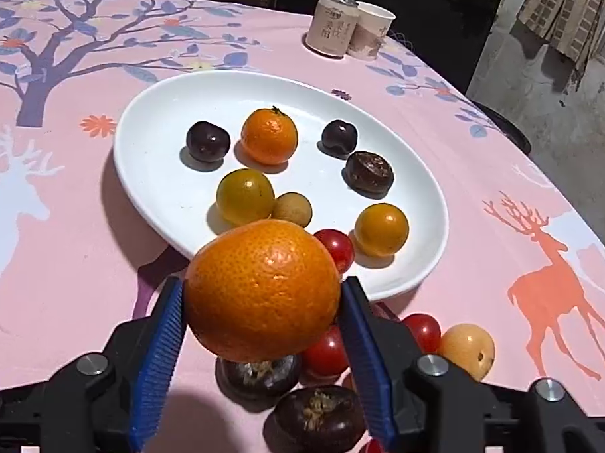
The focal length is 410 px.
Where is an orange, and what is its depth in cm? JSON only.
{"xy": [261, 293], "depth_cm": 10.0}
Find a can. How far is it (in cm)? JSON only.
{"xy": [335, 17], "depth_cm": 55.5}
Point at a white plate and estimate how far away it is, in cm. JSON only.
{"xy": [172, 191], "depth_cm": 27.5}
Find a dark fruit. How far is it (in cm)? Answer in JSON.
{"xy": [324, 422], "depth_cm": 15.8}
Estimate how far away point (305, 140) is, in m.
0.372
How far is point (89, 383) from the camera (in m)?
0.069
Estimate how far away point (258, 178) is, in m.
0.253
